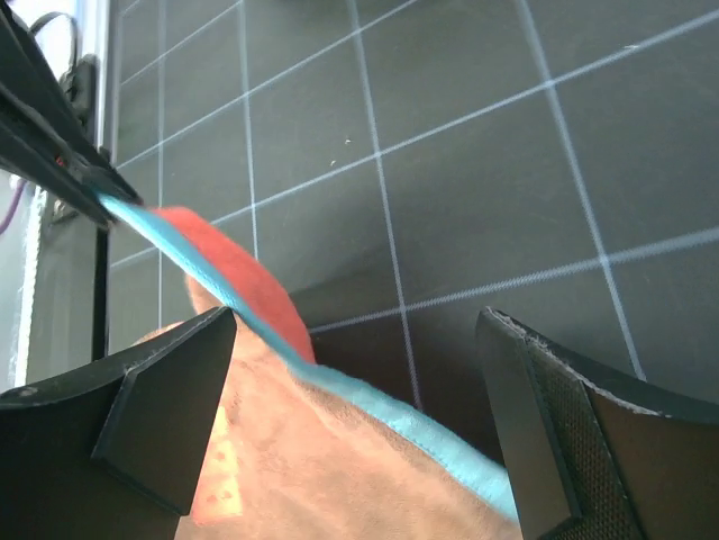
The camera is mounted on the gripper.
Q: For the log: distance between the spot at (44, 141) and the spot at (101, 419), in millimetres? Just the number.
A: 98
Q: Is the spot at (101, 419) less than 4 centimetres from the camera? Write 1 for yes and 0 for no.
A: 0
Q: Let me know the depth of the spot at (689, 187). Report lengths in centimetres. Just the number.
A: 20.0
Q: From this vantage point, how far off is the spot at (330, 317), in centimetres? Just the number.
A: 28.1
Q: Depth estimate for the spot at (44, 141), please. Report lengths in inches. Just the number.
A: 5.1
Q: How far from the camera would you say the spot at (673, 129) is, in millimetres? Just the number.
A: 208
